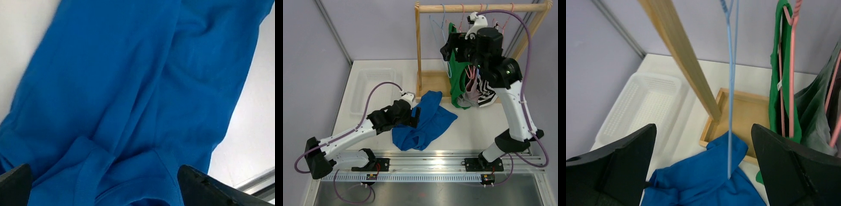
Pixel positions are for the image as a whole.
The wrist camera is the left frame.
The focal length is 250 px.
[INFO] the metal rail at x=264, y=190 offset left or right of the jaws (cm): 20.7 to the right
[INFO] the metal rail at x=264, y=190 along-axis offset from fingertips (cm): 8.4
